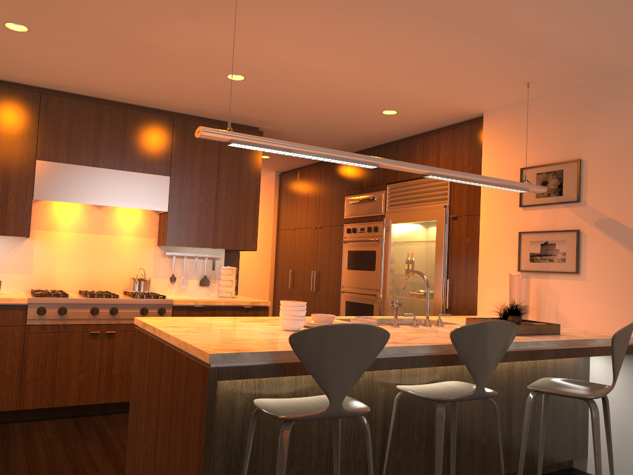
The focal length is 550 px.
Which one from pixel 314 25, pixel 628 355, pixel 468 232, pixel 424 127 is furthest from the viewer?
pixel 424 127

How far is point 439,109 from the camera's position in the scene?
4514 mm

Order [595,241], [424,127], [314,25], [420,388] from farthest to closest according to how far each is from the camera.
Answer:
[424,127] → [595,241] → [314,25] → [420,388]

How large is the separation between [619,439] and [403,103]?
2795 mm

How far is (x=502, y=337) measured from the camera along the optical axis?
2.50m

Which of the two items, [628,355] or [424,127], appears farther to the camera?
[424,127]

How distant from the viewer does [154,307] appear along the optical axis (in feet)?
14.7

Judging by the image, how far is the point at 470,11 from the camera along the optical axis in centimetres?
281

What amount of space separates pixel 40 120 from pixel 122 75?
2.93 ft

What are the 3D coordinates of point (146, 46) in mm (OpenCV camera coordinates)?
(-1083, -1213, 3486)

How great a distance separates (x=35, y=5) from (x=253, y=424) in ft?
8.20

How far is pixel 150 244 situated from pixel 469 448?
337 centimetres

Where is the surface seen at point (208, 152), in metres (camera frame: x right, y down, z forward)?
(-1.01, -0.79, 5.11)

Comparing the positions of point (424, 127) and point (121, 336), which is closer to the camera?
point (121, 336)

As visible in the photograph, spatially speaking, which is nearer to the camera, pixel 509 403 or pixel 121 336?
pixel 509 403

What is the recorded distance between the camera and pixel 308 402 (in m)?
2.33

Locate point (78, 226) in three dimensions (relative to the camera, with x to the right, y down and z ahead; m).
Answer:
(-2.09, -0.10, 4.82)

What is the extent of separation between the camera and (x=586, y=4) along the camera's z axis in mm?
2686

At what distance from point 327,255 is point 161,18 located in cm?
397

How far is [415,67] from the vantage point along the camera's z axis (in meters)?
3.61

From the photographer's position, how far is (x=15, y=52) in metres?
3.69

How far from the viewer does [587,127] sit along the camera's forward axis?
3.73 m

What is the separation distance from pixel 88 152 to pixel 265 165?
123 inches
